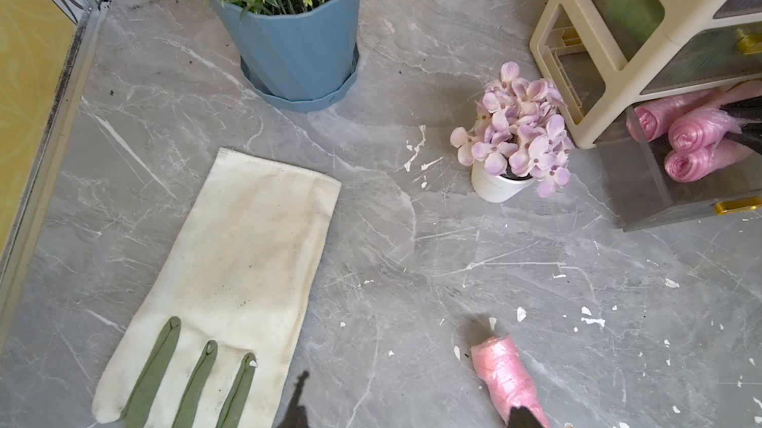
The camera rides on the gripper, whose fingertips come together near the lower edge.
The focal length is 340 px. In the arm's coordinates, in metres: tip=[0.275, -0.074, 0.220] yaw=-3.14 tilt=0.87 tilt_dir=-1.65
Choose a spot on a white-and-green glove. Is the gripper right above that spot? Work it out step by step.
White-and-green glove: at (196, 387)
Where the gripper would land: (381, 397)
Gap right in the picture ≈ -0.148 m
Gap up in the picture ≈ 0.008 m
Picture right, in the arm's axes = (cos(yaw), sin(yaw)) = (cos(-3.14), sin(-3.14)) = (-1.000, -0.002)
Picture up, in the arm's axes = (-sin(yaw), cos(yaw)) = (0.002, -1.000)
Move = gap right × picture right + gap up × picture up = -0.148 × (-1.000, -0.002) + 0.008 × (0.002, -1.000) = (0.148, -0.008) m
New position = tip + move = (0.275, -0.074) + (0.148, -0.008) = (0.423, -0.082) m
Length of the move = √(0.148² + (-0.008)²) = 0.148 m
Lined up (within 0.02 m)? 0.148 ≥ 0.02, so no
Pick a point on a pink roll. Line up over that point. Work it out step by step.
Pink roll: at (498, 365)
Where the gripper would land: (381, 397)
Gap right in the picture ≈ 0.092 m
Gap up in the picture ≈ 0.022 m
Picture right, in the arm's axes = (cos(yaw), sin(yaw)) = (cos(-3.14), sin(-3.14)) = (-1.000, -0.002)
Picture up, in the arm's axes = (-sin(yaw), cos(yaw)) = (0.002, -1.000)
Move = gap right × picture right + gap up × picture up = 0.092 × (-1.000, -0.002) + 0.022 × (0.002, -1.000) = (-0.092, -0.022) m
New position = tip + move = (0.275, -0.074) + (-0.092, -0.022) = (0.183, -0.096) m
Length of the move = √((-0.092)² + (-0.022)²) = 0.095 m
Already lined up (within 0.02 m)? 0.095 ≥ 0.02, so no
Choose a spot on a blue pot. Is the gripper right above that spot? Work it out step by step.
Blue pot: at (298, 50)
Where the gripper would land: (381, 397)
Gap right in the picture ≈ -0.081 m
Gap up in the picture ≈ 0.259 m
Picture right, in the arm's axes = (cos(yaw), sin(yaw)) = (cos(-3.14), sin(-3.14)) = (-1.000, -0.002)
Picture up, in the arm's axes = (-sin(yaw), cos(yaw)) = (0.002, -1.000)
Move = gap right × picture right + gap up × picture up = -0.081 × (-1.000, -0.002) + 0.259 × (0.002, -1.000) = (0.082, -0.259) m
New position = tip + move = (0.275, -0.074) + (0.082, -0.259) = (0.357, -0.333) m
Length of the move = √(0.082² + (-0.259)²) = 0.272 m
Lined up (within 0.02 m)? 0.272 ≥ 0.02, so no
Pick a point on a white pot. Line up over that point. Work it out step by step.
White pot: at (494, 188)
Where the gripper would land: (381, 397)
Gap right in the picture ≈ 0.105 m
Gap up in the picture ≈ 0.176 m
Picture right, in the arm's axes = (cos(yaw), sin(yaw)) = (cos(-3.14), sin(-3.14)) = (-1.000, -0.002)
Picture up, in the arm's axes = (-sin(yaw), cos(yaw)) = (0.002, -1.000)
Move = gap right × picture right + gap up × picture up = 0.105 × (-1.000, -0.002) + 0.176 × (0.002, -1.000) = (-0.105, -0.176) m
New position = tip + move = (0.275, -0.074) + (-0.105, -0.176) = (0.170, -0.250) m
Length of the move = √((-0.105)² + (-0.176)²) = 0.205 m
Already lined up (within 0.02 m)? 0.205 ≥ 0.02, so no
